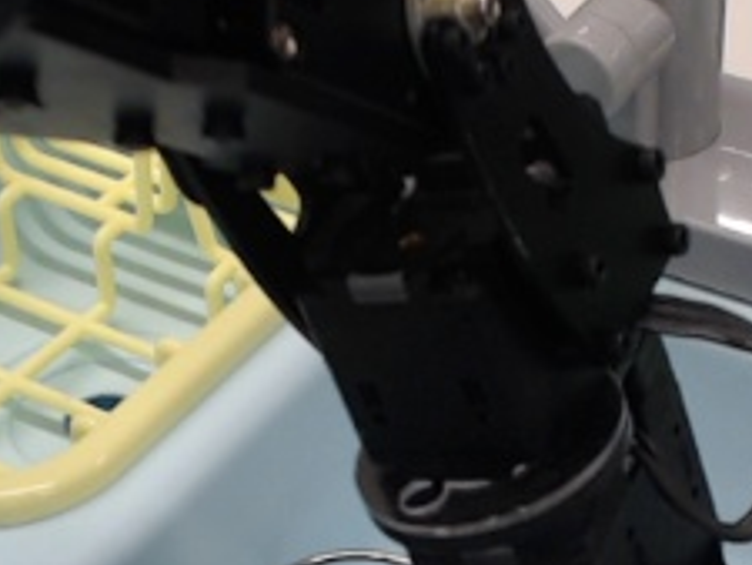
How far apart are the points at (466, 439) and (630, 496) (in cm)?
3.4
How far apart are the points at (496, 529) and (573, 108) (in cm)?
5.5
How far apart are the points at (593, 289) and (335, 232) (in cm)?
3.6
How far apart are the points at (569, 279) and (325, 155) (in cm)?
3.7
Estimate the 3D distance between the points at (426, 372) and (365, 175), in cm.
3.4
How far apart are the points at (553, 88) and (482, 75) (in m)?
0.02
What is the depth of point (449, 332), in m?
0.26
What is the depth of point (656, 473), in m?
0.30
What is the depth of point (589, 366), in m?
0.27
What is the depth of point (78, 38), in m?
0.19
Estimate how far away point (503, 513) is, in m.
0.27
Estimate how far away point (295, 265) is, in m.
0.28
